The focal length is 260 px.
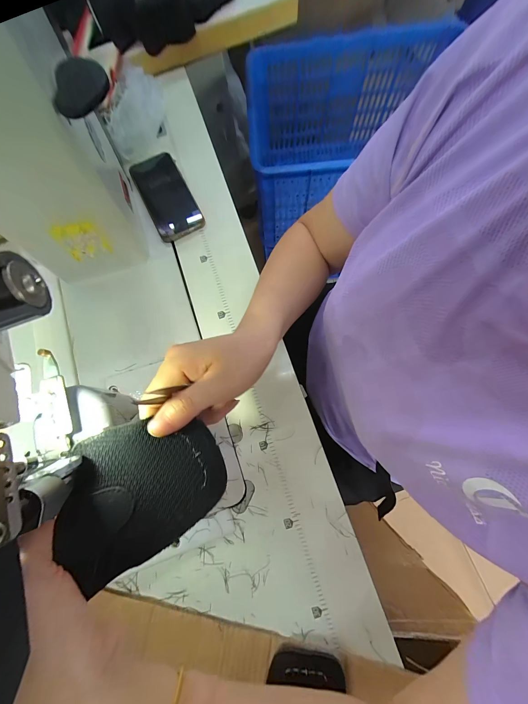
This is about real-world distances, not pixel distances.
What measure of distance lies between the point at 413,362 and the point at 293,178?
25.80 inches

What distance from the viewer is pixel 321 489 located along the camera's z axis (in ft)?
1.10

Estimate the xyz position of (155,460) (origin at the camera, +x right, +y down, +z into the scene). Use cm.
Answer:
(-7.5, 7.5, 17.6)

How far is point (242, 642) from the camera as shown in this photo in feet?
0.97

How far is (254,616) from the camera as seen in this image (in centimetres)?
30.8

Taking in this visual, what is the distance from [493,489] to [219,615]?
34.0 cm

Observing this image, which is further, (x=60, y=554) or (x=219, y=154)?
(x=219, y=154)

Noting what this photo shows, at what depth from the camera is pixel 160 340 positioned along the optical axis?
15.38 inches

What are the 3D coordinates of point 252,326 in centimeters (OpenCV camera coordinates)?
(-1.1, -2.3, 23.6)

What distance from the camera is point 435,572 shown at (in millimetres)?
568

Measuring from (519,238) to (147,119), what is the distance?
0.55 m

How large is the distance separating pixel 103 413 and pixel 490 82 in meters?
0.31

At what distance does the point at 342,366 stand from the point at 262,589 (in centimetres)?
29.2

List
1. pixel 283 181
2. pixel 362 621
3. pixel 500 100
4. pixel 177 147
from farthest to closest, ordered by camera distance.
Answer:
1. pixel 283 181
2. pixel 177 147
3. pixel 362 621
4. pixel 500 100

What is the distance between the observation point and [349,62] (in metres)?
0.74

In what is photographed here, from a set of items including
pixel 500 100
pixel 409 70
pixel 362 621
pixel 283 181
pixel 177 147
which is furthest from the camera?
pixel 409 70

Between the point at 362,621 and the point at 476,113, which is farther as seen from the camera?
the point at 362,621

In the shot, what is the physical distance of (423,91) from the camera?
17.9 centimetres

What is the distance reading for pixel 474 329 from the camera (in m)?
0.17

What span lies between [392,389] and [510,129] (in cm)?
16.8

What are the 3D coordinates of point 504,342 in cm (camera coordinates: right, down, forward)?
(14.0, -0.5, 15.4)

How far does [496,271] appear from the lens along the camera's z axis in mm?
153

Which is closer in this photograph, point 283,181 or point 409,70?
point 283,181
